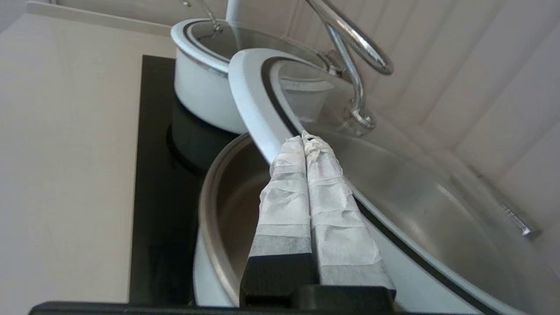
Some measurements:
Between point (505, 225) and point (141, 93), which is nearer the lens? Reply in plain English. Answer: Point (505, 225), it seems.
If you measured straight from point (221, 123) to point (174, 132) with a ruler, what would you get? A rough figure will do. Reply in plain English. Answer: About 3 inches.
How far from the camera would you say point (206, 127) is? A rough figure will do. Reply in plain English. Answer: It's about 20 inches away.
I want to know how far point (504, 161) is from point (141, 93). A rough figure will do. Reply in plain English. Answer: Roughly 24 inches in a straight line.
